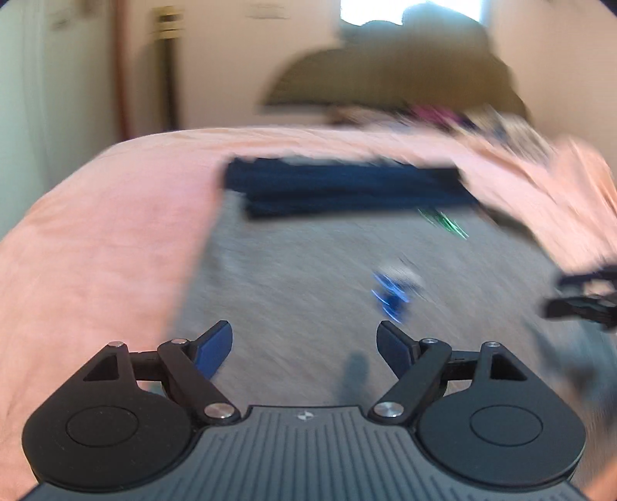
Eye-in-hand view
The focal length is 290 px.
The folded dark navy garment at (347, 189) appears at a camera distance of 0.34 m.
By my estimate, the grey small garment at (309, 270) is 0.23 m from the camera.
The segment joining the grey small garment at (309, 270) and the folded dark navy garment at (347, 189) has a length of 0.15 m.
A straight line from the point at (161, 312) to the point at (316, 175) would be 0.26 m long.
By my estimate, the point at (172, 328) is 0.18 m from the camera.
Measured from the camera, the point at (107, 280) is 0.21 m away.
Between the point at (196, 23) and the point at (172, 328), the distance is 1.48 m.
The range from the camera to the point at (161, 312) is 0.19 m.
